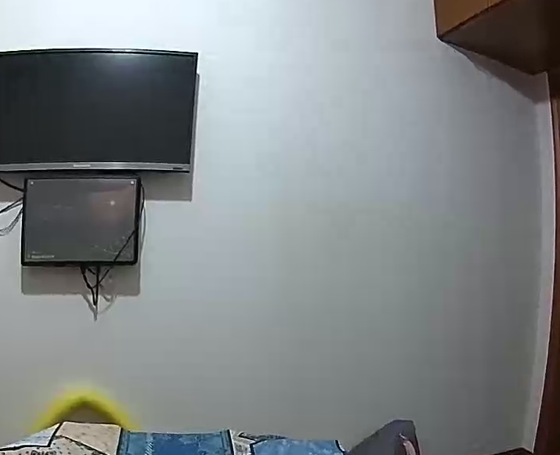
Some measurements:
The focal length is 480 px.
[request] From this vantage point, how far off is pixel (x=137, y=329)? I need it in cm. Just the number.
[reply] 155.0
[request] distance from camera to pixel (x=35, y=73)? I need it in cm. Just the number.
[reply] 143.7
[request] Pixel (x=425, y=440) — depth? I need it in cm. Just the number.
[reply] 187.8
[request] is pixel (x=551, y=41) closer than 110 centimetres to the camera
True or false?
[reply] false
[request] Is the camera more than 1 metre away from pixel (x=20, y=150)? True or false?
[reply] true
